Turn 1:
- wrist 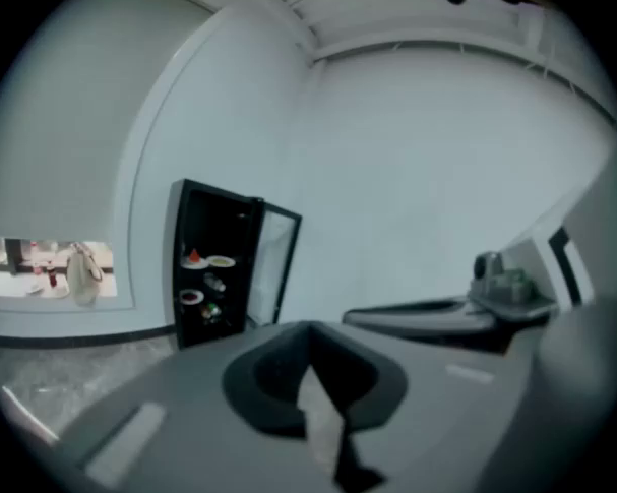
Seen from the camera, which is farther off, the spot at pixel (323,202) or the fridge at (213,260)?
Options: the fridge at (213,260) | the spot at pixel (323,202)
the spot at pixel (323,202)
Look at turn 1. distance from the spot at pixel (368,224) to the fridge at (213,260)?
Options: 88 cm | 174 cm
88 cm
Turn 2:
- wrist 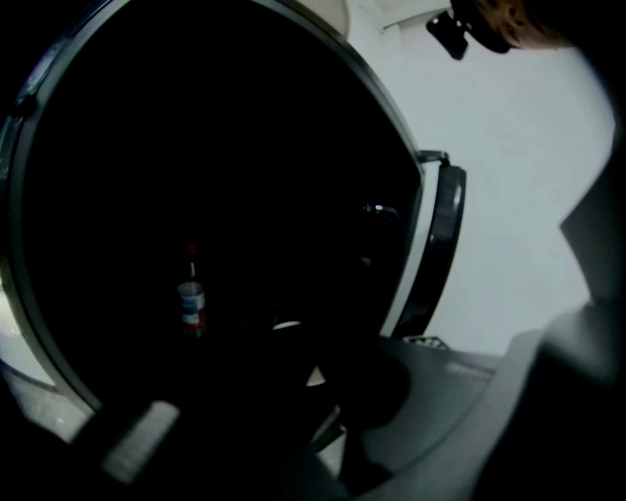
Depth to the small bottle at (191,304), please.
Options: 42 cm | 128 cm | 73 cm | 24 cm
24 cm
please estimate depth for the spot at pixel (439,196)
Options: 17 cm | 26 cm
17 cm
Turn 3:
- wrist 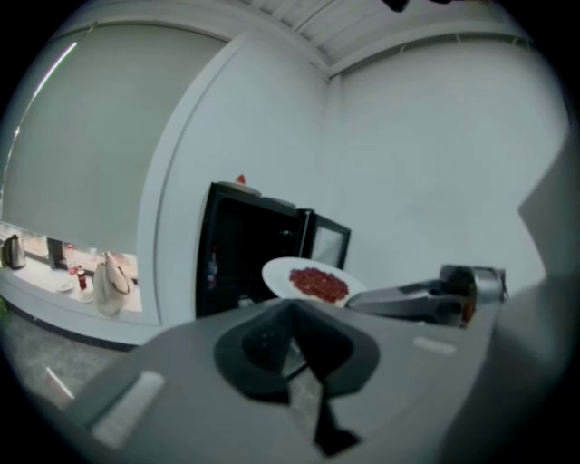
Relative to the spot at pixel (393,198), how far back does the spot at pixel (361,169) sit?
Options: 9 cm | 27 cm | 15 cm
15 cm
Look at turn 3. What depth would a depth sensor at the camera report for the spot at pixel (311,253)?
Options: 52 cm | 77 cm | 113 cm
52 cm
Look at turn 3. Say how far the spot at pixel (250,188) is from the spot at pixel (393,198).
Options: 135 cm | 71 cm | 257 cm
71 cm
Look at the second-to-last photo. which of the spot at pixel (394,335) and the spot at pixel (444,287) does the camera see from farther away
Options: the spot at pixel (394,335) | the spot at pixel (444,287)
the spot at pixel (394,335)
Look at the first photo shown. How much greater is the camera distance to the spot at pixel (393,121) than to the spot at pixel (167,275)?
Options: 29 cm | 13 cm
13 cm
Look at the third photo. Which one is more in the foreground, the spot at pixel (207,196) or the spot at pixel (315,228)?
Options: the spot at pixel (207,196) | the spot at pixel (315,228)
the spot at pixel (207,196)
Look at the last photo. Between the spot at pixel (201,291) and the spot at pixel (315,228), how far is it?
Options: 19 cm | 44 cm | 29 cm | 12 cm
44 cm
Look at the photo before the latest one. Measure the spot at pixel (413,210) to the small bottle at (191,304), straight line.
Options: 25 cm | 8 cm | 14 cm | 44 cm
44 cm
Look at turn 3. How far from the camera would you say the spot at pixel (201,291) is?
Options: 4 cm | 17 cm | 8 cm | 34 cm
34 cm
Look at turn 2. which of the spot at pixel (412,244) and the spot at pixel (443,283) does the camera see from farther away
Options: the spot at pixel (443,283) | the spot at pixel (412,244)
the spot at pixel (412,244)
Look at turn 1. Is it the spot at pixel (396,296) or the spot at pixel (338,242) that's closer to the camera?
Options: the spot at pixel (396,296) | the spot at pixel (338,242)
the spot at pixel (396,296)
